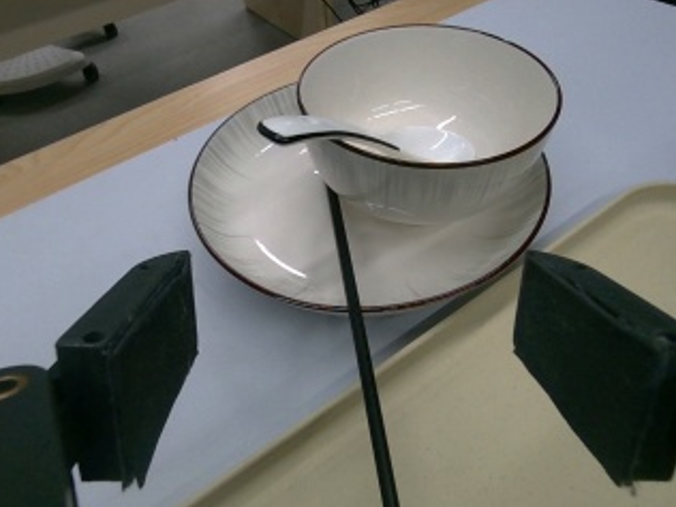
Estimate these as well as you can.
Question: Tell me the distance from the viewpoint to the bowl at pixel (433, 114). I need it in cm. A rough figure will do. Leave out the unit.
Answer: 26

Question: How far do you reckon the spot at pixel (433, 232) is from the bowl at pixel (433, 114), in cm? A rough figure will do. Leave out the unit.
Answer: 7

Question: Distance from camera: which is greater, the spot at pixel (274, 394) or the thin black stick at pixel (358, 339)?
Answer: spot at pixel (274, 394)

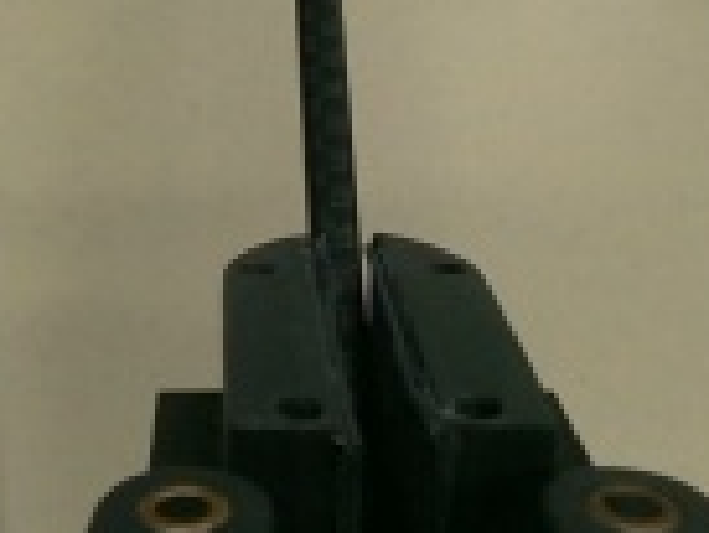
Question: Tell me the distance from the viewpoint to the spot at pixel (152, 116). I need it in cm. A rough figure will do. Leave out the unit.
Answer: 17

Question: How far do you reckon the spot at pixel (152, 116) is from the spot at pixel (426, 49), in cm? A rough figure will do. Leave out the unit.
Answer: 5

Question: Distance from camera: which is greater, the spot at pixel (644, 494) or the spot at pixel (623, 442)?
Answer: spot at pixel (623, 442)

